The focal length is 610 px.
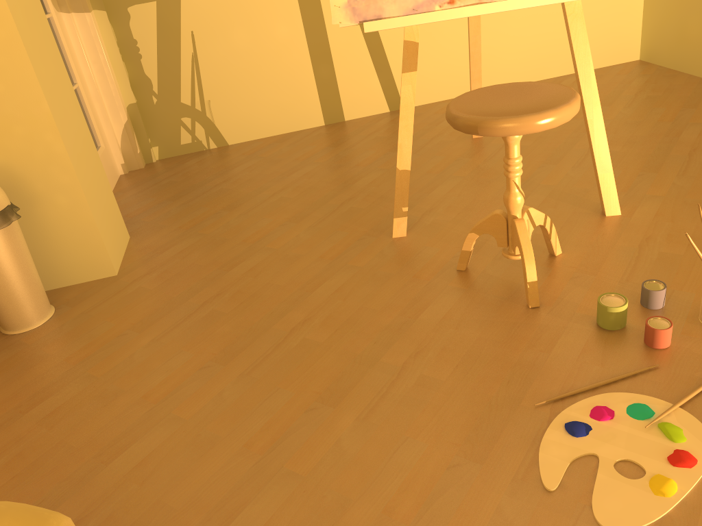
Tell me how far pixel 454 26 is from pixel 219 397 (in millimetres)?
2707

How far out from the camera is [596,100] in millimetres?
1986

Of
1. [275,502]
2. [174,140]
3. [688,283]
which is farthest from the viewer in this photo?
[174,140]

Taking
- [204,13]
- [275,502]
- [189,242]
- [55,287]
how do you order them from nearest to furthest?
1. [275,502]
2. [55,287]
3. [189,242]
4. [204,13]

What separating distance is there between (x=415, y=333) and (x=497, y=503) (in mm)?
592

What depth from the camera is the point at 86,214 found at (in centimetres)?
219

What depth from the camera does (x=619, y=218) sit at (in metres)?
2.09

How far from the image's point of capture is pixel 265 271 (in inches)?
84.9

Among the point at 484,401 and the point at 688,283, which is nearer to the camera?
the point at 484,401

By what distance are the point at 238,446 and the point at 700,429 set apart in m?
1.01

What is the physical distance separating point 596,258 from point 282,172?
164cm

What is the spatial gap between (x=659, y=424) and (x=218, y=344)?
117 cm

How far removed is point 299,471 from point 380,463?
0.58 ft

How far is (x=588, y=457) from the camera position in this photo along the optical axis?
125 centimetres

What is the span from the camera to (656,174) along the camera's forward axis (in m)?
2.33

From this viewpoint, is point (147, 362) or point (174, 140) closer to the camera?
point (147, 362)

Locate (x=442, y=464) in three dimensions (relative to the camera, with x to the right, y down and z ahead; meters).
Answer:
(0.19, 0.43, 1.29)

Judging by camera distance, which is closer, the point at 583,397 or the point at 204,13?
the point at 583,397

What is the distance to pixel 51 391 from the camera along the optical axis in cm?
174

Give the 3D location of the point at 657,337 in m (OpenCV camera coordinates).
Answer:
(0.74, 0.18, 1.47)

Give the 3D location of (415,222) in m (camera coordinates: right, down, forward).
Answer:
(0.25, -0.15, 2.30)

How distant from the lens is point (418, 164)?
2.82 meters

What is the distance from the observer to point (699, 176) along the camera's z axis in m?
2.26
